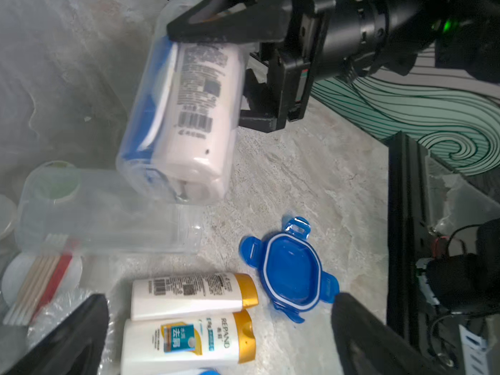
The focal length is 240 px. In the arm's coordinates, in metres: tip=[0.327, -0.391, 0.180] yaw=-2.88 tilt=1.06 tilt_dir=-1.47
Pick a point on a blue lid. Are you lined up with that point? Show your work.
Blue lid: pixel (296, 282)
Where the gripper would land if it went straight down: (170, 318)
Offset right in the picture ≈ 0.147 m
Offset up in the picture ≈ 0.036 m
Picture right, in the arm's axes = (cos(yaw), sin(yaw)) = (cos(-2.88), sin(-2.88)) = (-0.966, -0.259)
Picture up, in the arm's axes = (-sin(yaw), cos(yaw)) = (0.259, -0.966)
Move = offset right × picture right + offset up × picture up = 0.147 × (-0.966, -0.259) + 0.036 × (0.259, -0.966) = (-0.133, -0.073) m
Target = tip + move = (0.327, -0.391) + (-0.133, -0.073) = (0.194, -0.464) m
Distance to move = √((-0.133)² + (-0.073)²) = 0.152 m
Lined up (within 0.02 m)? 0.152 ≥ 0.02, so no
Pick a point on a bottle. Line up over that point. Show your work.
Bottle: pixel (198, 294)
Where the gripper would land if it went straight down: (170, 318)
Offset right in the picture ≈ 0.024 m
Offset up in the picture ≈ 0.019 m
Picture right, in the arm's axes = (cos(yaw), sin(yaw)) = (cos(-2.88), sin(-2.88)) = (-0.966, -0.259)
Picture up, in the arm's axes = (-sin(yaw), cos(yaw)) = (0.259, -0.966)
Move = offset right × picture right + offset up × picture up = 0.024 × (-0.966, -0.259) + 0.019 × (0.259, -0.966) = (-0.018, -0.025) m
Target = tip + move = (0.327, -0.391) + (-0.018, -0.025) = (0.309, -0.416) m
Distance to move = √((-0.018)² + (-0.025)²) = 0.031 m
Lined up already (within 0.02 m)? 0.031 ≥ 0.02, so no
